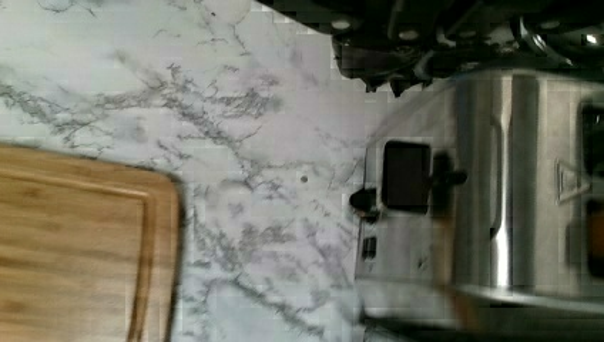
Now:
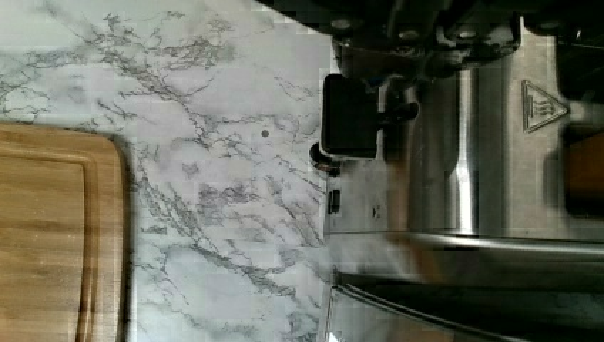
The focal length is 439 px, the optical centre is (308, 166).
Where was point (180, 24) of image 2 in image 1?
[235, 77]
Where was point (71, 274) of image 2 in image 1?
[124, 302]
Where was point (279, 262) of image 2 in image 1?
[311, 302]
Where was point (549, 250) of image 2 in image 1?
[576, 306]
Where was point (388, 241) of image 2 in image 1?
[433, 292]
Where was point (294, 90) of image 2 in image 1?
[331, 141]
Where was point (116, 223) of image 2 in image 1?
[169, 256]
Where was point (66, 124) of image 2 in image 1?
[127, 162]
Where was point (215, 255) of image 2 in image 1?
[253, 292]
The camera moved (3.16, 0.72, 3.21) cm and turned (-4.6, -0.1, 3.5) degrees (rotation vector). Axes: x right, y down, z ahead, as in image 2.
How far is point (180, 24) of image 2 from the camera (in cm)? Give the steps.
In image 1: (235, 77)
Lens distortion: small
Corrected for the turn = (235, 77) rotated by (4.6, 0.1, -3.5) degrees = (228, 44)
Shift in x = 228 - 180 = 48 px
Pixels from centre = 228 - 308 = -80 px
Depth = (focal length · move right - pixels from centre · move ahead) / shift = (439 · 3.16 - (-80) · 3.21) / 48 = (1387.24 - (-256.8)) / 48 = 1644.04 / 48 = 34.3 cm
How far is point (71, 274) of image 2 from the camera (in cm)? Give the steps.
In image 1: (124, 302)
Lens distortion: small
Corrected for the turn = (124, 302) rotated by (4.6, 0.1, -3.5) degrees = (136, 275)
Shift in x = 136 - 71 = 65 px
Pixels from centre = 136 - 308 = -172 px
Depth = (focal length · move right - pixels from centre · move ahead) / shift = (439 · 3.16 - (-172) · 3.21) / 65 = (1387.24 - (-552.12)) / 65 = 1939.36 / 65 = 29.8 cm
